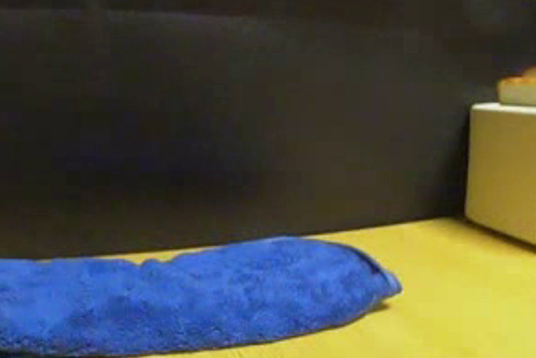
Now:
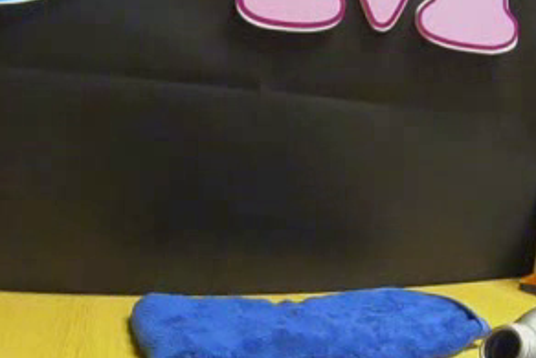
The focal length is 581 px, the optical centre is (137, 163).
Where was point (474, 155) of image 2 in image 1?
[373, 73]
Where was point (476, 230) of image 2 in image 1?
[393, 163]
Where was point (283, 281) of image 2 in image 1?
[159, 236]
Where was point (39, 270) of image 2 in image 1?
out of view
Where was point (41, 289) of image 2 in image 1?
out of view
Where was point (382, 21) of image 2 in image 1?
out of view
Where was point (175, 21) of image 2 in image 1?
out of view
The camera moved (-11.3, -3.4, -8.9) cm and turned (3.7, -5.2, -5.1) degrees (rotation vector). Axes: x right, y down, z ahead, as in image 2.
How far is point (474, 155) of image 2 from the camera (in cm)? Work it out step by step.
Match in image 1: (373, 73)
Lens distortion: too large to triangulate
Estimated depth ≈ 63.4 cm
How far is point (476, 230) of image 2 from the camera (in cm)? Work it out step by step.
Match in image 1: (393, 163)
Lens distortion: too large to triangulate
Estimated depth ≈ 66.2 cm
